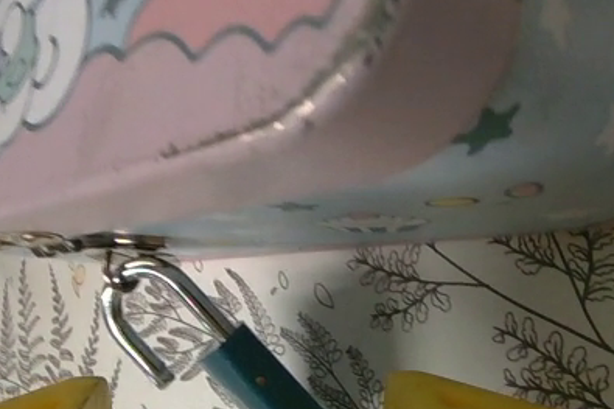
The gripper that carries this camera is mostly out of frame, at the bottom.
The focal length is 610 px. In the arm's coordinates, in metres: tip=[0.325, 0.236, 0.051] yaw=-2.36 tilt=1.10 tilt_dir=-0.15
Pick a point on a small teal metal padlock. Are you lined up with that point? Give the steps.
Small teal metal padlock: pixel (265, 381)
Spot straight below the gripper: (396, 398)
Gap right in the picture ≈ -0.012 m
Gap up in the picture ≈ 0.003 m
Picture right, in the arm's axes = (cos(yaw), sin(yaw)) = (cos(-2.36), sin(-2.36)) = (-0.710, -0.704)
Picture up, in the arm's axes = (-sin(yaw), cos(yaw)) = (0.704, -0.710)
Move = gap right × picture right + gap up × picture up = -0.012 × (-0.710, -0.704) + 0.003 × (0.704, -0.710) = (0.011, 0.006) m
Goal = tip + move = (0.325, 0.236) + (0.011, 0.006) = (0.336, 0.242) m
Distance to move = √(0.011² + 0.006²) = 0.013 m
Lined up (within 0.02 m)? 0.013 < 0.02, so yes
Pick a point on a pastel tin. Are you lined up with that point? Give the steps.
Pastel tin: pixel (283, 0)
Spot straight below the gripper: (396, 398)
Gap right in the picture ≈ 0.048 m, after correcting for the viewing angle (in raw pixels, the point is left of the landing spot)
Gap up in the picture ≈ 0.028 m
Picture right, in the arm's axes = (cos(yaw), sin(yaw)) = (cos(-2.36), sin(-2.36)) = (-0.710, -0.704)
Picture up, in the arm's axes = (-sin(yaw), cos(yaw)) = (0.704, -0.710)
Move = gap right × picture right + gap up × picture up = 0.048 × (-0.710, -0.704) + 0.028 × (0.704, -0.710) = (-0.014, -0.054) m
Goal = tip + move = (0.325, 0.236) + (-0.014, -0.054) = (0.311, 0.182) m
Distance to move = √((-0.014)² + (-0.054)²) = 0.056 m
Lined up (within 0.02 m)? 0.056 ≥ 0.02, so no
